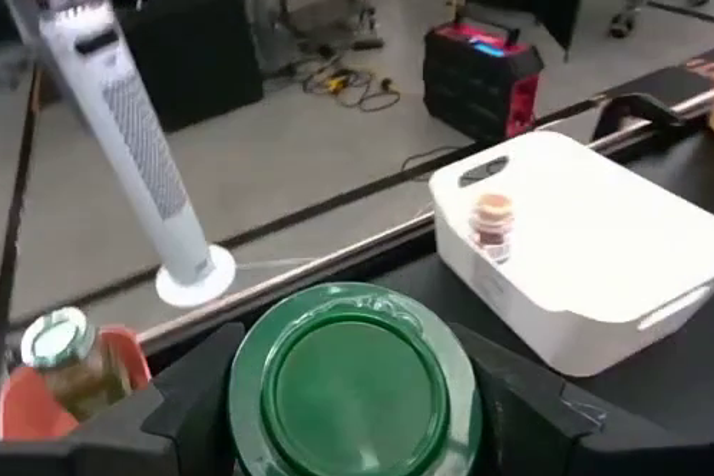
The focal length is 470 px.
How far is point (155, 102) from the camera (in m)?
2.40
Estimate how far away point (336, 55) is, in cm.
288.8
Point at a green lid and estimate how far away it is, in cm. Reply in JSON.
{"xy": [347, 387], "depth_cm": 8.3}
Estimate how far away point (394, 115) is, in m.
2.29
